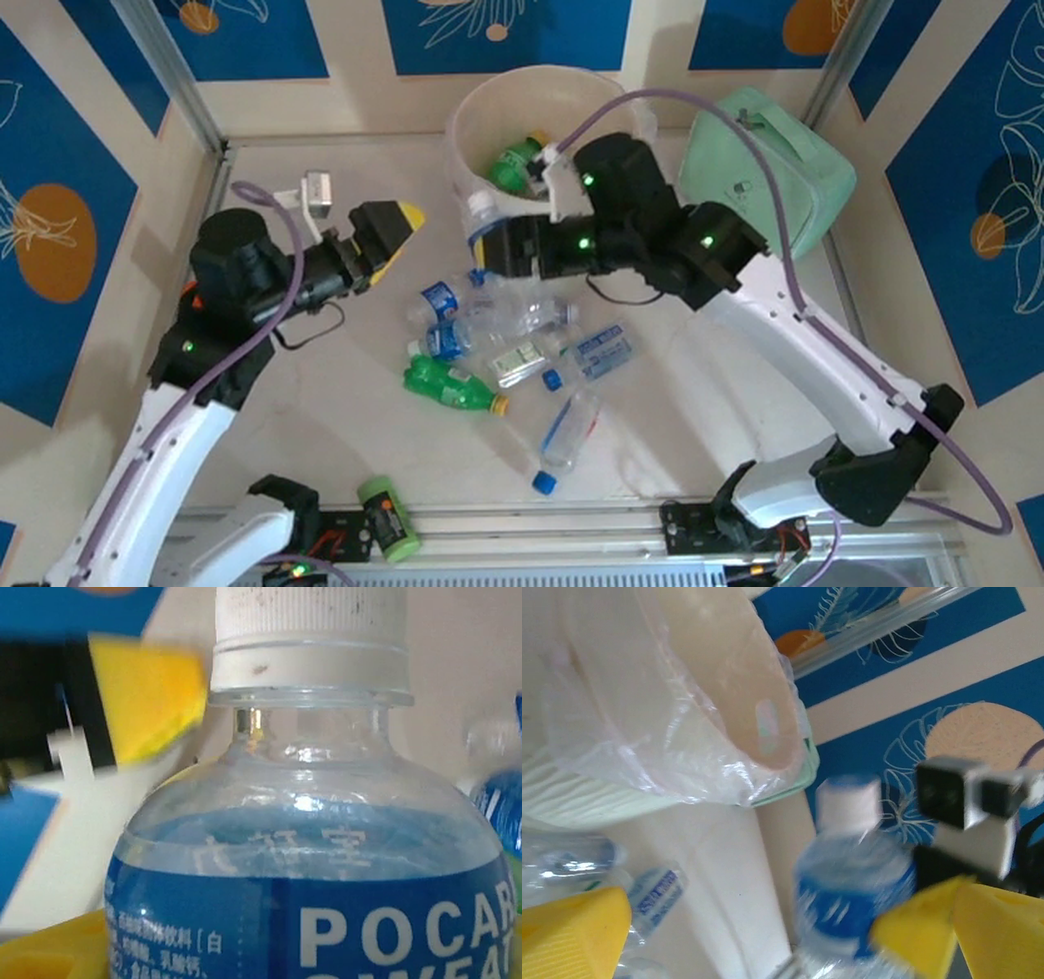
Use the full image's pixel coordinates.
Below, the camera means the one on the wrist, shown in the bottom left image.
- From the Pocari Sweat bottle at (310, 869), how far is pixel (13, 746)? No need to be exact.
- ~191 mm
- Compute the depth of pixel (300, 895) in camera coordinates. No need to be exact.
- ~51 mm
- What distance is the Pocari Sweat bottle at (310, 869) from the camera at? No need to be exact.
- ~52 mm
